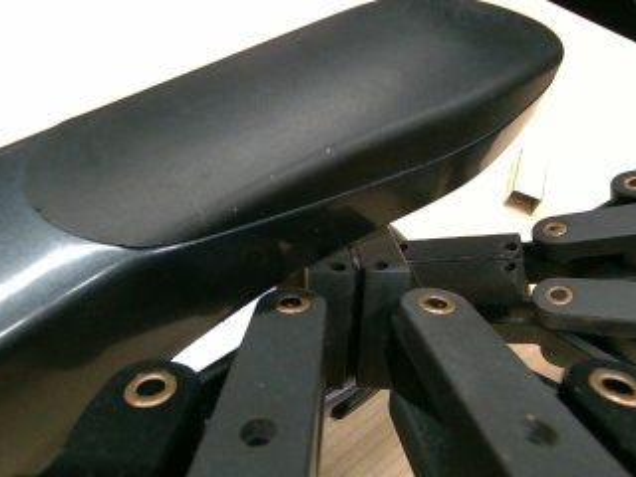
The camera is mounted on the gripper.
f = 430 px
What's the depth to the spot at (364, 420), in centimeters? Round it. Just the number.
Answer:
12
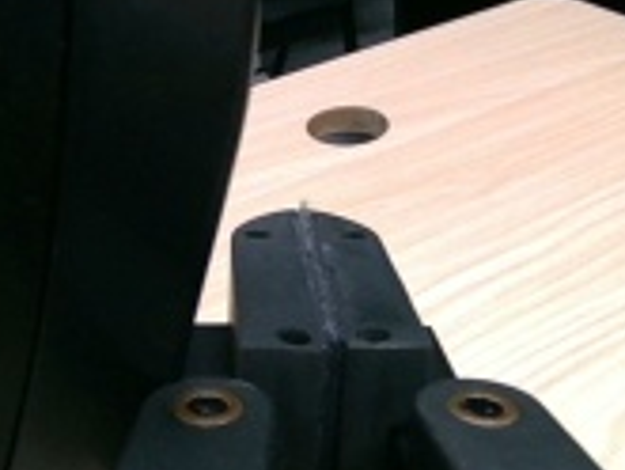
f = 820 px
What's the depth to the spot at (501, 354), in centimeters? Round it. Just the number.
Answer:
35
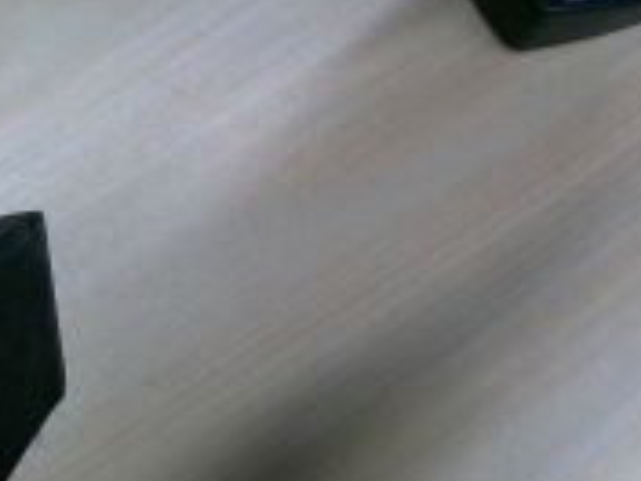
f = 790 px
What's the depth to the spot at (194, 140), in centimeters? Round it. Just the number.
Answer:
15
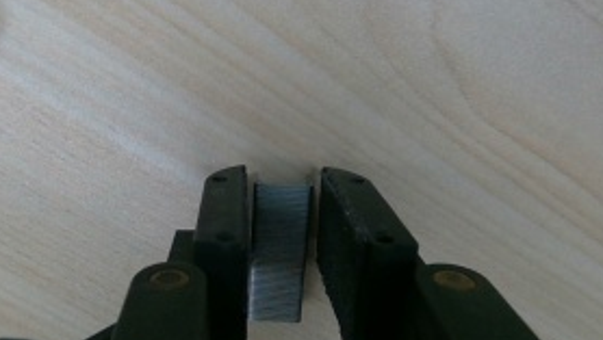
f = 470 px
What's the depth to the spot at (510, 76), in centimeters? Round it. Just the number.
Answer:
11
